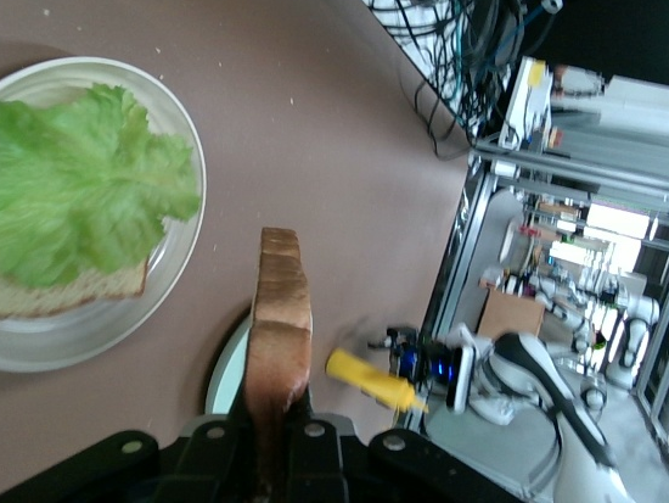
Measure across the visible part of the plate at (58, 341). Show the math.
Actual size ≈ 20.1 cm
Edges: (58, 59), (58, 368)
Size in the image = 368 - 59 = 309 px
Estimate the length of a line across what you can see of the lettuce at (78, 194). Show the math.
Actual size ≈ 10.4 cm
Edges: (63, 104), (91, 267)
Size in the image = sqrt((91 - 63)^2 + (267 - 104)^2) = 165 px
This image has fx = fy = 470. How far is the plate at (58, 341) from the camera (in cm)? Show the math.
Depth = focal length * actual size / size in the image = 470 * 20.1 / 309 = 30.6 cm
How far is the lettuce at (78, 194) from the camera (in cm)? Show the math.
Depth = focal length * actual size / size in the image = 470 * 10.4 / 165 = 29.6 cm
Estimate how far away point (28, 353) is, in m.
0.303
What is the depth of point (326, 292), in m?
0.757
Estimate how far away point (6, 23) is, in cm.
25.7
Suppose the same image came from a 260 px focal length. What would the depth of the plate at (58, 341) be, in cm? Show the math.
Depth = focal length * actual size / size in the image = 260 * 20.1 / 309 = 16.9 cm
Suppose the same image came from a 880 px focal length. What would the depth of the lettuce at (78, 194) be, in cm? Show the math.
Depth = focal length * actual size / size in the image = 880 * 10.4 / 165 = 55.5 cm
